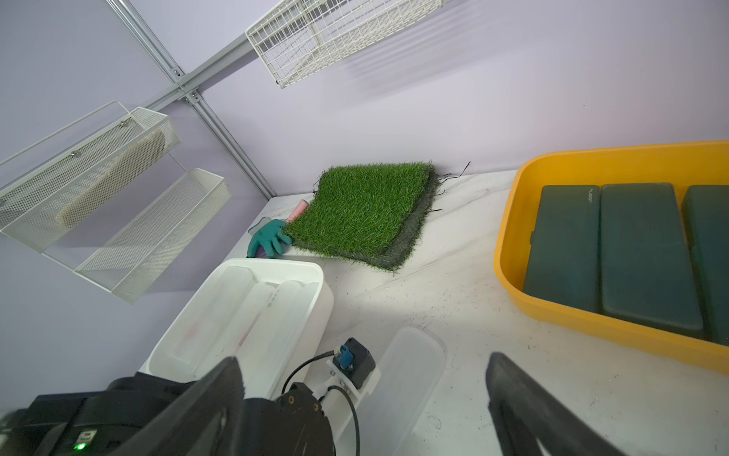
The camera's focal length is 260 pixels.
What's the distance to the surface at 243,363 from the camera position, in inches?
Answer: 17.6 in or so.
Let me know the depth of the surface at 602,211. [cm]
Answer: Its depth is about 33.7 cm.
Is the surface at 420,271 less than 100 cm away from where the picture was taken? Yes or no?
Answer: yes
